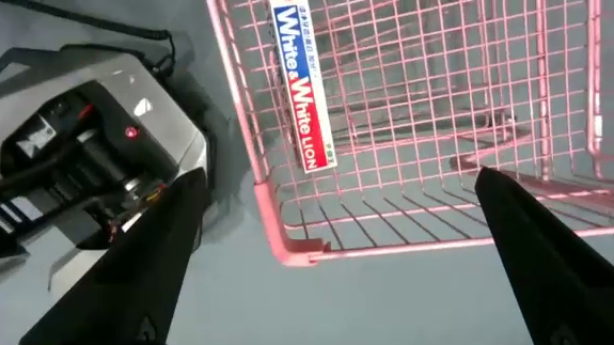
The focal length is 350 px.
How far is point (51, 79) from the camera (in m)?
0.719
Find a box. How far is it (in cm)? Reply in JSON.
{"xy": [298, 87], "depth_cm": 33.9}
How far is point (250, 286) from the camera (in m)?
1.118
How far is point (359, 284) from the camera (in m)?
1.100
